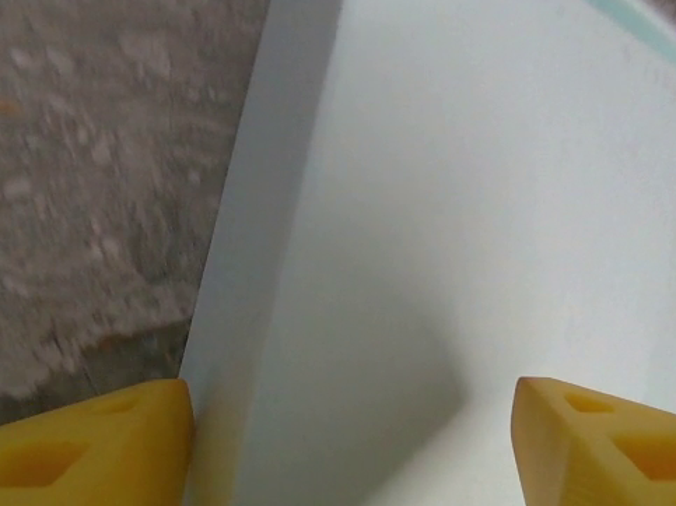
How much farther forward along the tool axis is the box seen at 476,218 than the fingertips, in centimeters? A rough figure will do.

approximately 2cm

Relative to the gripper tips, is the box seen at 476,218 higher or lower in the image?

higher

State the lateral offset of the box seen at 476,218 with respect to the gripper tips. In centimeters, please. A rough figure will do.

2cm to the right

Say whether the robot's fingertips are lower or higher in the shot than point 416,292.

lower

